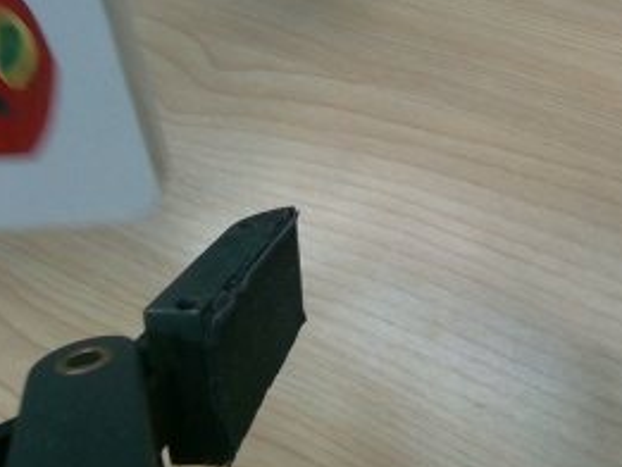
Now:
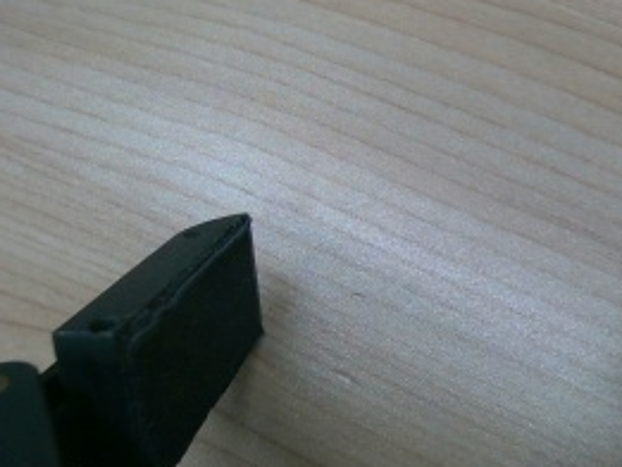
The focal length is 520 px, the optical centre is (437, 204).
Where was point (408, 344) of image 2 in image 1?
[523, 447]
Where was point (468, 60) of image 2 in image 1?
[551, 213]
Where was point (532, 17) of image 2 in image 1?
[599, 176]
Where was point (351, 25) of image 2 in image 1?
[458, 186]
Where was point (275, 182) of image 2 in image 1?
[409, 314]
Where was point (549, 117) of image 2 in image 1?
[620, 259]
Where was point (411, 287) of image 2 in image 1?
[521, 400]
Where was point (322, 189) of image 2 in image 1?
[446, 320]
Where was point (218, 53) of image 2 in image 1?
[358, 211]
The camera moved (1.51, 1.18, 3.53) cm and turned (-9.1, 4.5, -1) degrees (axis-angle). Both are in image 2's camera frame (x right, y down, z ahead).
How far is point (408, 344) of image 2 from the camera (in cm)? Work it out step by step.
In image 1: (523, 447)
Lens distortion: small
Corrected for the turn = (523, 447) rotated by (9.1, -4.5, 1) degrees = (474, 352)
Disparity in x = 474 - 408 = 66 px
Pixels from centre = 474 - 437 = 37 px
Depth = (focal length · move right - pixels from centre · move ahead) / disparity = (520 · 1.51 - 37 · 3.53) / 66 = (785.2 - 130.61) / 66 = 654.59 / 66 = 9.9 cm
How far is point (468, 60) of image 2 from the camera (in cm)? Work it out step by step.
In image 1: (551, 213)
Lens distortion: small
Corrected for the turn = (551, 213) rotated by (9.1, -4.5, 1) degrees = (510, 132)
Disparity in y = 132 - 60 = 72 px
Pixels from centre = 132 - 204 = -72 px
Depth = (focal length · move down - pixels from centre · move ahead) / disparity = (520 · 1.18 - (-72) · 3.53) / 72 = (613.6 - (-254.16)) / 72 = 867.76 / 72 = 12.1 cm
